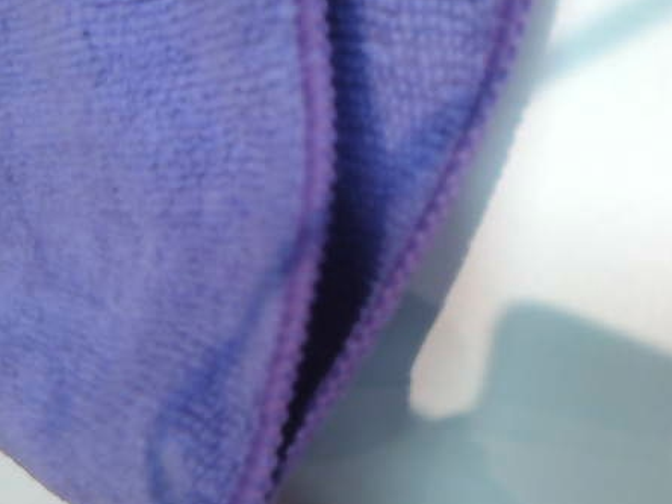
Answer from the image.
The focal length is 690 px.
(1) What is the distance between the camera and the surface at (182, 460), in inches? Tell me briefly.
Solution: Looking through the camera, the surface at (182, 460) is about 4.6 inches away.
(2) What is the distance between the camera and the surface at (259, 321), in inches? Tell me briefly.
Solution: Measured from the camera, the surface at (259, 321) is 4.1 inches away.
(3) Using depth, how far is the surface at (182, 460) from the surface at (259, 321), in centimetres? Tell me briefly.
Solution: distance from the surface at (182, 460) to the surface at (259, 321) is roughly 3.2 centimetres
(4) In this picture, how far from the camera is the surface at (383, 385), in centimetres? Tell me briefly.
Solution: The surface at (383, 385) is at a depth of 10.2 centimetres.
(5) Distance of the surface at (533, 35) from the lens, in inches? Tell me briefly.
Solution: From where the picture was taken, the surface at (533, 35) is about 3.2 inches away.
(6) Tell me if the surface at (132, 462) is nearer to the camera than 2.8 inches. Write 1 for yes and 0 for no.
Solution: 0
